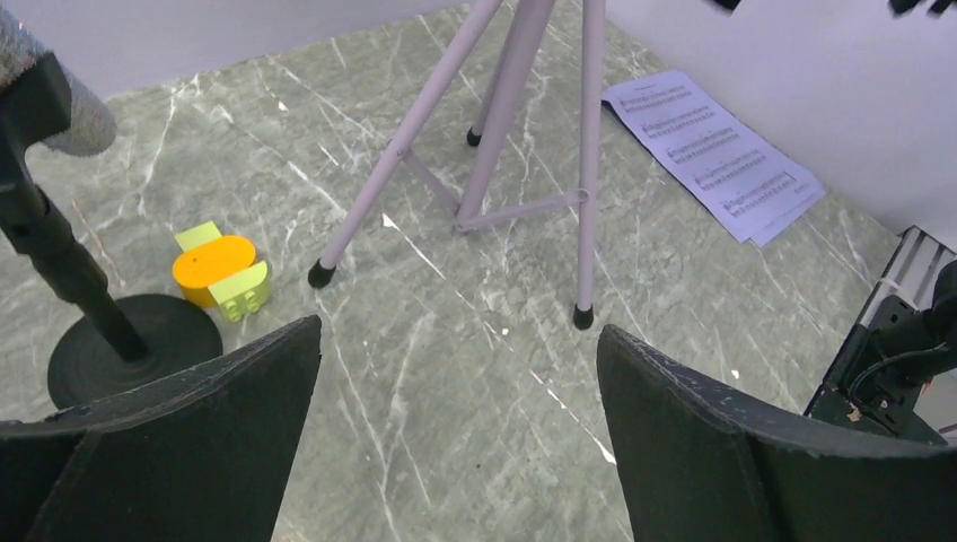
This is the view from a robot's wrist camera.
> Which answer, left or right, is the true side of the gripper where the orange-and-green block at pixel [220, 277] sits in the camera view?
left
> To reach the orange-and-green block at pixel [220, 277] from the image centre, should the gripper move away from or towards the image's left edge?
towards
